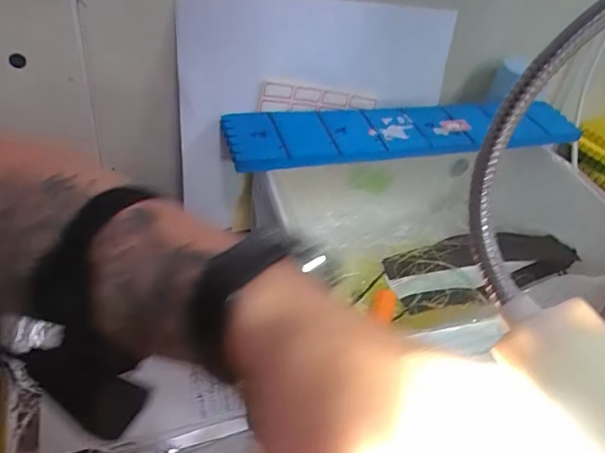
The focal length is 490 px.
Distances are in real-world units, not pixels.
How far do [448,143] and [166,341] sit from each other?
0.32 metres

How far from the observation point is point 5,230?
237 millimetres

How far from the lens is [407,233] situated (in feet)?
1.55

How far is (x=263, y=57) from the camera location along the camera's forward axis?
1.434ft

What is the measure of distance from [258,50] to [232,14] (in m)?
0.08

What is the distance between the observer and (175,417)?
13.45 inches

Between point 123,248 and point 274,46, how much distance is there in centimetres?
28.1

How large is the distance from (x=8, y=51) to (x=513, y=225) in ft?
1.59

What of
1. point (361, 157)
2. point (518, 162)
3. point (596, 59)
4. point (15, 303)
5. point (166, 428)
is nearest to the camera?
point (15, 303)

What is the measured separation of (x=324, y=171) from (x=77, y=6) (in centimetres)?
24.4

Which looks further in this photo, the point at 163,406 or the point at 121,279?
the point at 163,406

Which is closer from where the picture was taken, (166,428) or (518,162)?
(166,428)

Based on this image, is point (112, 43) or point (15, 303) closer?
point (15, 303)

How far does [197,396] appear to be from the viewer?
35.7 cm

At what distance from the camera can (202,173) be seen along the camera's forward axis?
44.7 centimetres

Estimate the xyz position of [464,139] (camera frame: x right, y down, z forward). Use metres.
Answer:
(0.149, -0.080, 0.446)

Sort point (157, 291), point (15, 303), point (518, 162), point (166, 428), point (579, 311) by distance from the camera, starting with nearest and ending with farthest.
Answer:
point (579, 311)
point (157, 291)
point (15, 303)
point (166, 428)
point (518, 162)

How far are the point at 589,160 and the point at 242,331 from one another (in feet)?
2.13

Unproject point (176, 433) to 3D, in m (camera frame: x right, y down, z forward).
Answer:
(-0.087, 0.144, 0.336)

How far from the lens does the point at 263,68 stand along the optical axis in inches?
17.98

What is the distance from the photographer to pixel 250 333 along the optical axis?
0.17 meters

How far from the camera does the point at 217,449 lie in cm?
33.3

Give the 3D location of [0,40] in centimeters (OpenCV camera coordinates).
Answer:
(-22.8, -14.0, 36.6)
